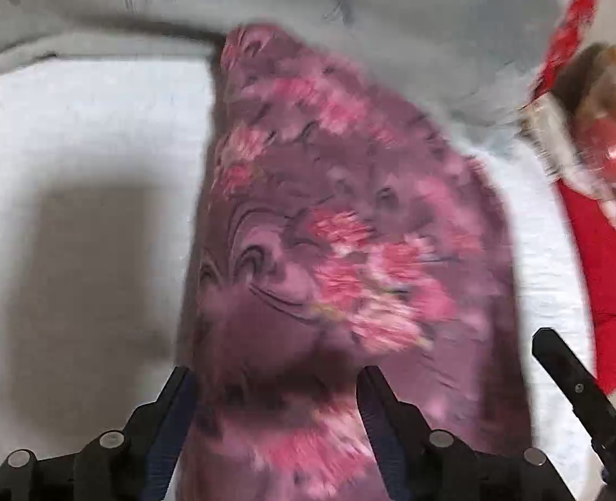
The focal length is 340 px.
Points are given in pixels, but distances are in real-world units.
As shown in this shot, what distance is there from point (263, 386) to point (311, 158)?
0.10 metres

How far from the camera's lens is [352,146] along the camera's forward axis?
0.550 feet

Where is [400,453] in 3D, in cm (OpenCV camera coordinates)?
(2.4, 4.8, 6.9)

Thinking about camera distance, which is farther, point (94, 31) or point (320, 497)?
point (94, 31)

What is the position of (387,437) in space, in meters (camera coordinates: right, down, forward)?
(0.022, 0.050, 0.079)

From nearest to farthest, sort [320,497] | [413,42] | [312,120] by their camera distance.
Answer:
[320,497] → [312,120] → [413,42]

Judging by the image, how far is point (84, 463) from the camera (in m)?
0.05

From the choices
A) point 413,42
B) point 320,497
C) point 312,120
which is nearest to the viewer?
point 320,497

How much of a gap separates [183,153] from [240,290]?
10.2 cm

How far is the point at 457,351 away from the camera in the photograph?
0.510ft

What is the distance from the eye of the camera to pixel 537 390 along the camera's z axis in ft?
0.74

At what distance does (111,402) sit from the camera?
0.12 meters

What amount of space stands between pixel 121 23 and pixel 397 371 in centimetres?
26.7

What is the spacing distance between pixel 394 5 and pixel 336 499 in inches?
11.65

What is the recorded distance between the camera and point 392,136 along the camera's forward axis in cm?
18.7

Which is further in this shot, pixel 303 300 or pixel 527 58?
pixel 527 58

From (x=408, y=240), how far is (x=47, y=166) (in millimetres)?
202

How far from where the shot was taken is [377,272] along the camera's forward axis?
0.473 feet

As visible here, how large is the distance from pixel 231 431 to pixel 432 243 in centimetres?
13.2

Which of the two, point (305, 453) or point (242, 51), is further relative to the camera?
point (242, 51)

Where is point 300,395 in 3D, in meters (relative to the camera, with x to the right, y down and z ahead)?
(-0.002, 0.052, 0.115)

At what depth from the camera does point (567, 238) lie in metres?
0.35

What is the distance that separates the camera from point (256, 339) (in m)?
0.12
